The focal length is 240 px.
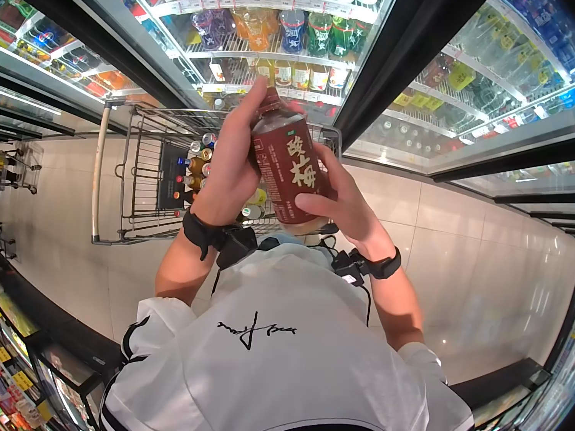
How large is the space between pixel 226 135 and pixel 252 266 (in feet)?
0.821

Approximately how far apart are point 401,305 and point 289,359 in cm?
23.2

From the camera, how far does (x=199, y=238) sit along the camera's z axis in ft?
0.841

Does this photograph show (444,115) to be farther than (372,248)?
Yes

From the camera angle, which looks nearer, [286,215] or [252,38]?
[286,215]

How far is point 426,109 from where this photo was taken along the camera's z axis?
2.874 ft

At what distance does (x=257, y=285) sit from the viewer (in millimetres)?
337

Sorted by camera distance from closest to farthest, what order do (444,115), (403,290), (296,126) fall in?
(296,126), (403,290), (444,115)

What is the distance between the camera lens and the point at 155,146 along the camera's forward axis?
29.69 inches

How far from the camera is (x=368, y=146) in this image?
43.35 inches

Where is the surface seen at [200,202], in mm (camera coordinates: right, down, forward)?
(-99, -14, 258)

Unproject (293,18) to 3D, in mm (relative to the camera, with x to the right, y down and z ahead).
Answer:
(31, -545, 486)

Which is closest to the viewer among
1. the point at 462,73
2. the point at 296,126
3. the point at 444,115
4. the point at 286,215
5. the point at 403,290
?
the point at 296,126

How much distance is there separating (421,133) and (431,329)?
1.533 m

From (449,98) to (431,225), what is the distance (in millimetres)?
1037

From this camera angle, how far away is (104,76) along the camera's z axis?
2.540 ft

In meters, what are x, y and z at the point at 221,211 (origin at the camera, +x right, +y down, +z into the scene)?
(-0.076, -0.004, 0.263)

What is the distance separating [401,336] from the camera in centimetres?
35.7

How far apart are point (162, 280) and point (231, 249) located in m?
0.136

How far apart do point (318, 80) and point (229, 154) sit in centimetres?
78.8

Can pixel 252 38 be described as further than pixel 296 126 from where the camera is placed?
Yes

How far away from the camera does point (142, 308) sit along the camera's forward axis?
28.4 centimetres

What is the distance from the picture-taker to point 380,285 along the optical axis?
1.120 ft
